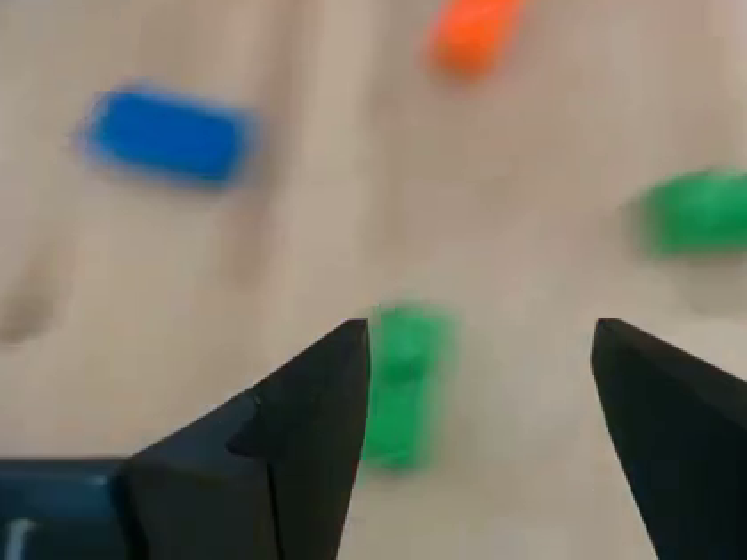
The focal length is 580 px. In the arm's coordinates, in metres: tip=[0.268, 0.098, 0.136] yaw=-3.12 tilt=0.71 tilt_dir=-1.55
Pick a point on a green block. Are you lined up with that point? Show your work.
Green block: pixel (402, 386)
Spot straight below the gripper: (451, 405)
Error right in the image ≈ -0.020 m
Error up in the image ≈ 0.004 m
Image right, in the arm's axes = (cos(yaw), sin(yaw)) = (cos(-3.12), sin(-3.12)) = (-1.000, -0.022)
Image up, in the arm's axes = (-sin(yaw), cos(yaw)) = (0.022, -1.000)
Move = error right × image right + error up × image up = -0.020 × (-1.000, -0.022) + 0.004 × (0.022, -1.000) = (0.020, -0.004) m
New position = tip + move = (0.268, 0.098) + (0.020, -0.004) = (0.288, 0.094) m
Distance to move = √(0.020² + (-0.004)²) = 0.02040 m
Lined up (within 0.02 m)? 0.02040 ≥ 0.02, so no
